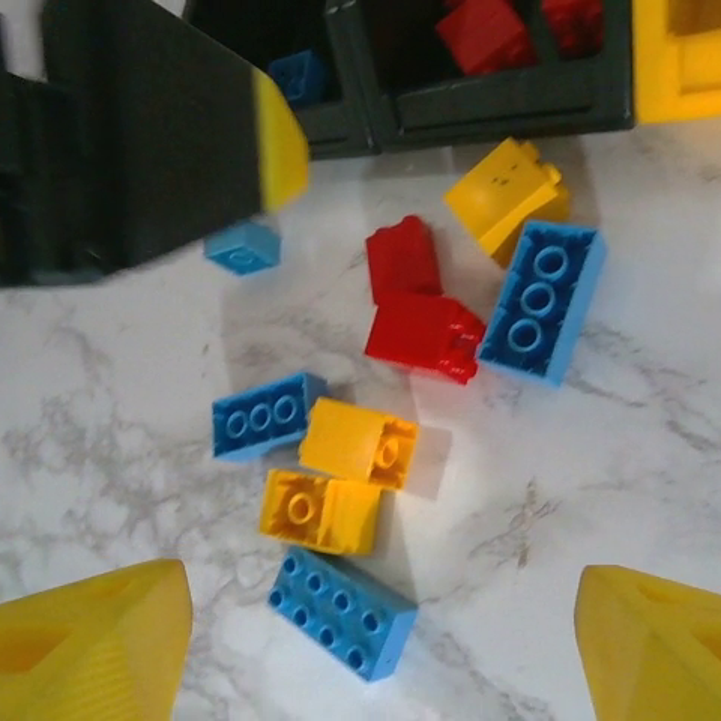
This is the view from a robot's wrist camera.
<question>How much more must the gripper move forward for its fingers to be level with the yellow brick at (358,443)? (in inches)</question>
<answer>5.8 inches</answer>
<question>How far is it, along the gripper's heading, from the fingertips to the blue lego at (535,326)? (in inches)</question>
<answer>6.1 inches</answer>
<question>Does pointing the jaws straight at the blue brick at (347,612) require an upward or a downward shift in the gripper camera image?</question>
<answer>down</answer>
<question>Whether the blue lego at (535,326) is to the gripper's right. Return a boolean.</question>
<answer>true</answer>
<question>Relative to the gripper, is the yellow brick at (358,443) on the left? Return a boolean.</question>
<answer>true</answer>
<question>right of the claw: the blue brick at (347,612)? Return a boolean.</question>
<answer>false</answer>
